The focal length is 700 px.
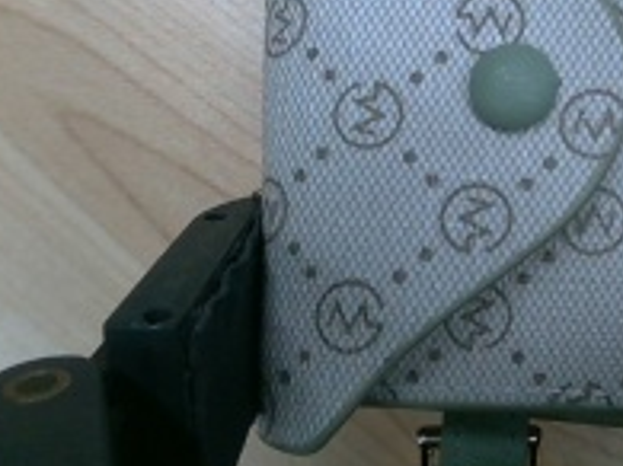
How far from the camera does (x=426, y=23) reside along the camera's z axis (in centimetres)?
8.1

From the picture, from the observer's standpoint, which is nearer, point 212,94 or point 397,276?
point 397,276

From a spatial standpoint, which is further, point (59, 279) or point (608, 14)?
point (59, 279)

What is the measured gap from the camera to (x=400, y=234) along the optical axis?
0.083 m

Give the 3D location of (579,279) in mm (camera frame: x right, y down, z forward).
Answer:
(32, 6, 80)

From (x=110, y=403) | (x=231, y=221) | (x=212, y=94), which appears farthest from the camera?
(x=212, y=94)

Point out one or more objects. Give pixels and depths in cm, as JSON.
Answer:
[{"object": "pouch", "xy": [490, 116], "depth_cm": 7.9}]

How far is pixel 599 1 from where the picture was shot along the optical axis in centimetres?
7.7

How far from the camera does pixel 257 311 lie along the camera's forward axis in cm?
9.0

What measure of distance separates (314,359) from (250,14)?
7.5 cm

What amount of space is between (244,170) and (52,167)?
3.6 centimetres

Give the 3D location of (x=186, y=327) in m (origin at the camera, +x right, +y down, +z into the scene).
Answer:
(-0.012, 0.009, 0.071)

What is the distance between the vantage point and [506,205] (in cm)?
8.0

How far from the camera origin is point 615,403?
3.17 inches

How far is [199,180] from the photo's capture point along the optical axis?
135mm

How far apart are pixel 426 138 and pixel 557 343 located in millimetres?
29

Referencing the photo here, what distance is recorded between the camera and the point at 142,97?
13.6 cm

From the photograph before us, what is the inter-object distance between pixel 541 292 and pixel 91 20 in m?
0.101
